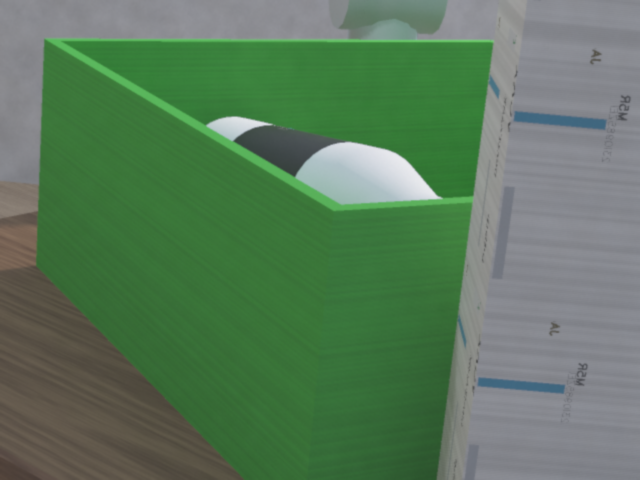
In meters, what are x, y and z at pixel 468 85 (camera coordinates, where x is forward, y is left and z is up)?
(0.839, -0.087, 0.091)

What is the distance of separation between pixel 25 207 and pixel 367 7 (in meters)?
2.485

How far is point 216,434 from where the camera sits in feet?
1.837

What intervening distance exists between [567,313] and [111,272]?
0.286 metres

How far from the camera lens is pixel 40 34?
334.6 cm

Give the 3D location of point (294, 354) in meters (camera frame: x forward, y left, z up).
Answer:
(0.497, 0.009, -0.040)

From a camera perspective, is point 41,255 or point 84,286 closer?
point 84,286

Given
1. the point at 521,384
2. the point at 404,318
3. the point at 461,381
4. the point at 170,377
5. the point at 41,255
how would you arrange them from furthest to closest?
the point at 41,255 → the point at 170,377 → the point at 404,318 → the point at 461,381 → the point at 521,384

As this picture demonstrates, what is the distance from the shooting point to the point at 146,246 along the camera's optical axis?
0.612 metres

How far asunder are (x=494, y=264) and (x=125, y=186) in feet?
0.838

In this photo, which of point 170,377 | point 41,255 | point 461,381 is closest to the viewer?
point 461,381

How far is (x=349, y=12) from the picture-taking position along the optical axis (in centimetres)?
88.2

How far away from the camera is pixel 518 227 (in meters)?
0.412

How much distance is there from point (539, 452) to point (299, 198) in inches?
4.74

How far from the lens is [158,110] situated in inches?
23.24

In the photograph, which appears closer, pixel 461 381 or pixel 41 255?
pixel 461 381

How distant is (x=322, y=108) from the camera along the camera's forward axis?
0.797 meters

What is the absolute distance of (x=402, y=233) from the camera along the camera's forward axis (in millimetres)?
482

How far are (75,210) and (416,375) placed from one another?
0.247 m

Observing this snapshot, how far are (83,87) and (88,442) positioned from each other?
18.8 cm

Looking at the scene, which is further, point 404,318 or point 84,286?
point 84,286

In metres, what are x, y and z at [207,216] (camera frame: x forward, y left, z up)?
(0.554, 0.044, 0.009)

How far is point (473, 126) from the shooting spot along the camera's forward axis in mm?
850
